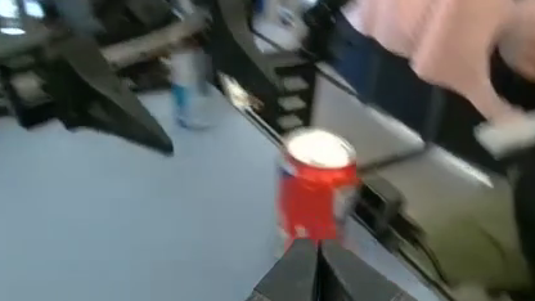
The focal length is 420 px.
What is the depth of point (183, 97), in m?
0.59
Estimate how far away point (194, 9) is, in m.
0.29
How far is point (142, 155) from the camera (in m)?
0.55
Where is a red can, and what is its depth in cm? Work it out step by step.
Position in the image: (318, 167)
Edge pixels: (279, 190), (356, 190)
Span in the image = 356 − 279 = 77 px
True span ≈ 6.5 cm
Depth = focal length × true span / span in the image = 420 × 6.5 / 77 = 35.5 cm
